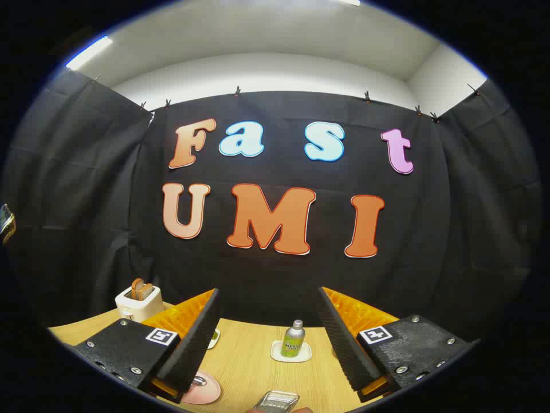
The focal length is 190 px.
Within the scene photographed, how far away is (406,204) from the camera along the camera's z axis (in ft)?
2.35

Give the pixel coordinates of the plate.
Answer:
[203, 388]

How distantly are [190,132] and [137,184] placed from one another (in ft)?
1.60

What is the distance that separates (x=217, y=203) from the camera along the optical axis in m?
0.83

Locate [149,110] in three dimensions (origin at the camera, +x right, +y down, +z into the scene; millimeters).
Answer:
(-983, -886, 1046)

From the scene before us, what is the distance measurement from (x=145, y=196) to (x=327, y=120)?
1.11m

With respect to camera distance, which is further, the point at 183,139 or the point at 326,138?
the point at 183,139

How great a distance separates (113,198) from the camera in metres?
0.79

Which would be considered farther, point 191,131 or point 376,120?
point 191,131

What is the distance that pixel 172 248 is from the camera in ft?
2.78

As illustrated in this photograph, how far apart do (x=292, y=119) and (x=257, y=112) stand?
0.20m

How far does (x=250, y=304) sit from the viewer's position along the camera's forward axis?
0.76 metres

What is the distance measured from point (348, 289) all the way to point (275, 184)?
62.8 centimetres

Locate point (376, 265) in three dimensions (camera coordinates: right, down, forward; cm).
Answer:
(44.9, 29.2, 70.6)

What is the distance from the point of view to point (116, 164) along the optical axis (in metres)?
0.80

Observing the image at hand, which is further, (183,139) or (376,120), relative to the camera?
(183,139)

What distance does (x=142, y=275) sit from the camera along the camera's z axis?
2.757 ft

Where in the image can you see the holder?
(277, 400)

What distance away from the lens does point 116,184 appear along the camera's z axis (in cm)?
80.6
